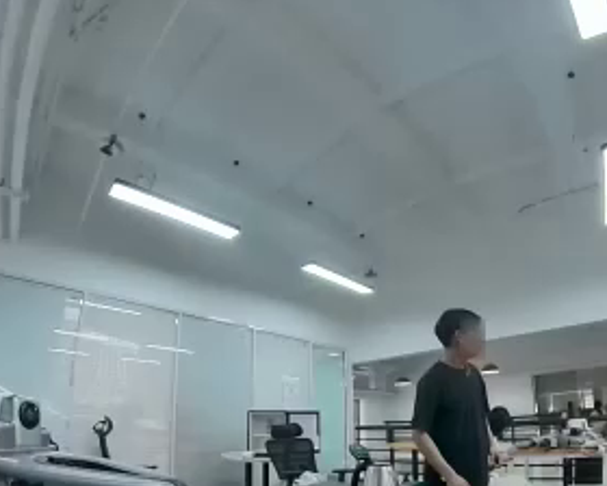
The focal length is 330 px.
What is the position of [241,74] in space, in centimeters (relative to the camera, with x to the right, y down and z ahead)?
(-51.8, -146.6, 286.8)

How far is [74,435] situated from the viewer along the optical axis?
2453 millimetres

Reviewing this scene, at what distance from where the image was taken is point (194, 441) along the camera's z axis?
10.527 feet

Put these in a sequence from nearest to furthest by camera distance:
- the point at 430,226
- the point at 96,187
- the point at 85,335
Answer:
the point at 85,335, the point at 96,187, the point at 430,226

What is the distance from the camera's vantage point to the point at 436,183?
3.99 m

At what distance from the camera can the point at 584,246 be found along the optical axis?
12.403 feet

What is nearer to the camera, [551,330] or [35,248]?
[35,248]

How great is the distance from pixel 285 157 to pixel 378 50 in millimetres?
1455

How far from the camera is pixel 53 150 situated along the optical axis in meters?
3.04

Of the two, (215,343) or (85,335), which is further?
(215,343)

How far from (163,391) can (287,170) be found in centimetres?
286.9

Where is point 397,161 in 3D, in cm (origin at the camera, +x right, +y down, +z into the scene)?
(103.6, -93.8, 374.7)

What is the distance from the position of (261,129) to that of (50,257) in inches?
99.90

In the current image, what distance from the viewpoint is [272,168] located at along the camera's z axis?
12.612 feet

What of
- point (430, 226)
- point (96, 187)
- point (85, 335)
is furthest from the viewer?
point (430, 226)

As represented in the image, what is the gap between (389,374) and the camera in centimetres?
584.7

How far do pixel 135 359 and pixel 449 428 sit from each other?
10.584 ft

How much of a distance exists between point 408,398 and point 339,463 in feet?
6.19

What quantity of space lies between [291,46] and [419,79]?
110.0 cm

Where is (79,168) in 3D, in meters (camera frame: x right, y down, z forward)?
(-2.373, -0.934, 3.304)

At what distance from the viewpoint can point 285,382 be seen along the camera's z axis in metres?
4.46

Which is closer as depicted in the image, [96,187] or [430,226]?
[96,187]

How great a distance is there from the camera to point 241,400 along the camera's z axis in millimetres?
3862
